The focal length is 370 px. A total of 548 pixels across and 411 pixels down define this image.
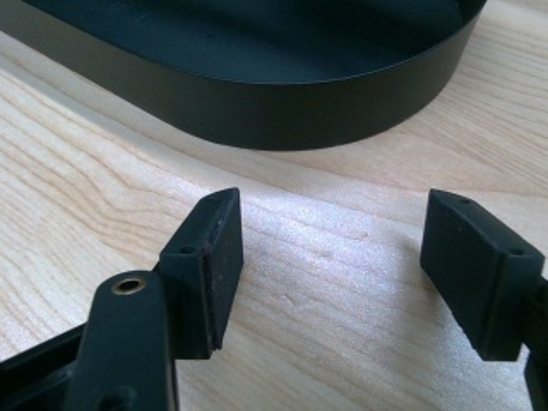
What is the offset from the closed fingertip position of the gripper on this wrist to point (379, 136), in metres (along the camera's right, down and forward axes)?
(0.019, -0.031, 0.017)

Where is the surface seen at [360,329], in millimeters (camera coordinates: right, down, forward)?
(23, 33, 97)

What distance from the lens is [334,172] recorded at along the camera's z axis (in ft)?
0.401

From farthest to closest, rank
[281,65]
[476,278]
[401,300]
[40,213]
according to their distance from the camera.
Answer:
[281,65] > [40,213] > [401,300] > [476,278]

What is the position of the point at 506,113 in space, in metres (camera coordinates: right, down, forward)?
(0.085, -0.034, 0.130)

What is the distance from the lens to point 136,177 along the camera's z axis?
127 mm

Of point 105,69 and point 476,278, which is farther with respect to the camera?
point 105,69

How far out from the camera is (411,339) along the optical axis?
3.71 inches

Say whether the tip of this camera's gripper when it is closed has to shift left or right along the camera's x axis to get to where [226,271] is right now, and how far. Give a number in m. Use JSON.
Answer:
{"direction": "left", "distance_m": 0.027}

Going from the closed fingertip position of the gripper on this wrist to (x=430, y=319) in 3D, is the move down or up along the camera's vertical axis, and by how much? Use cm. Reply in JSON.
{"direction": "down", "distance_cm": 2.4}

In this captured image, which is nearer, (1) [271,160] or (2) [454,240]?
(2) [454,240]

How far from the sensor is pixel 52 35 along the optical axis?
135 mm

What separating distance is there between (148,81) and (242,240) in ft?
0.190

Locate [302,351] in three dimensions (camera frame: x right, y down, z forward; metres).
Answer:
(0.007, 0.038, 0.095)

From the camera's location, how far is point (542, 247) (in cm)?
10.4

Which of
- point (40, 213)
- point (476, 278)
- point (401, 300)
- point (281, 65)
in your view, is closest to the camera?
point (476, 278)

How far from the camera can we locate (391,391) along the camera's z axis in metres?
0.089

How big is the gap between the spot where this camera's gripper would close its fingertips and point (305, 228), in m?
0.008

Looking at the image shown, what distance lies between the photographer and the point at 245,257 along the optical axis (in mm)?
109

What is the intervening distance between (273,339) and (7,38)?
0.169m

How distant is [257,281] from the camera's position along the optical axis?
105 millimetres

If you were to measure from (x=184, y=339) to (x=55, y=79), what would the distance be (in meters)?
0.131

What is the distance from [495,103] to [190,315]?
0.131 metres

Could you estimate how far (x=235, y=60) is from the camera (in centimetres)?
14.9

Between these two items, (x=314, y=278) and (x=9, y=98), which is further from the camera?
(x=9, y=98)

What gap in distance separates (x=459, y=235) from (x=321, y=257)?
1.65 inches

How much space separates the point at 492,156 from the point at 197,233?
0.339 feet
